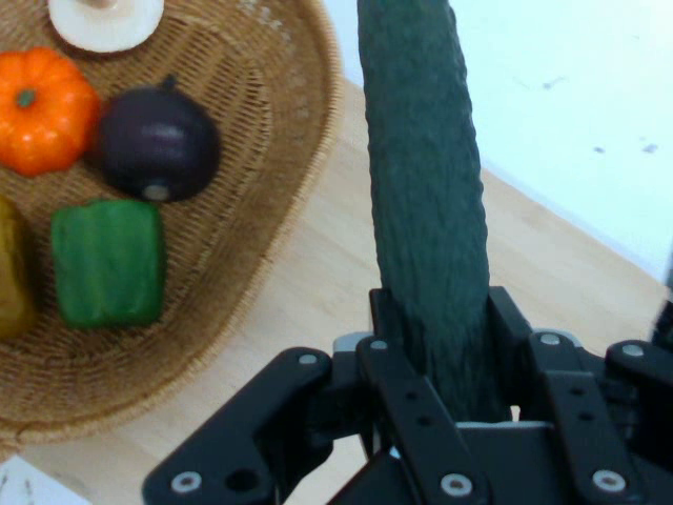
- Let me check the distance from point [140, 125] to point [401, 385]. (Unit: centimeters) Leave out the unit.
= 32.1
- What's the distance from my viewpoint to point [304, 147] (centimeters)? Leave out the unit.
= 45.1
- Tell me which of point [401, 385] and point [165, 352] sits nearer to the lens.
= point [401, 385]
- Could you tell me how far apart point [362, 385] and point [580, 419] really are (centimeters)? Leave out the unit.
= 4.8
